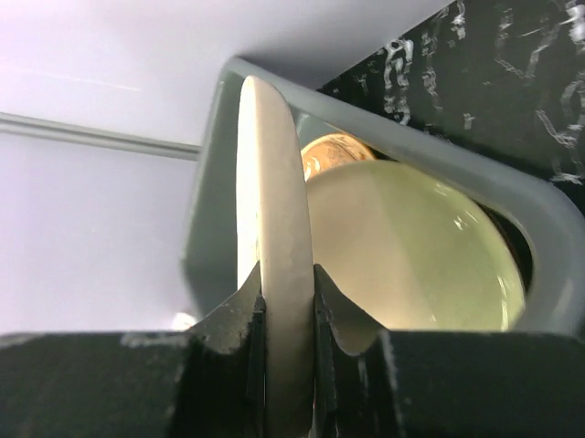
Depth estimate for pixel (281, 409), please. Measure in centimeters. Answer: 9.5 centimeters.
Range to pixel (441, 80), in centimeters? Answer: 37.5 centimeters.
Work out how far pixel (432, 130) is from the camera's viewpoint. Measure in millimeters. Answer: 381 millimeters.
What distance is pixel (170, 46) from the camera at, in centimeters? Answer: 46.1 centimeters.
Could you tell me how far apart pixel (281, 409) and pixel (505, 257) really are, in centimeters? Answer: 17.9 centimeters.
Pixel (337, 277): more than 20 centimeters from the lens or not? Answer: Yep.
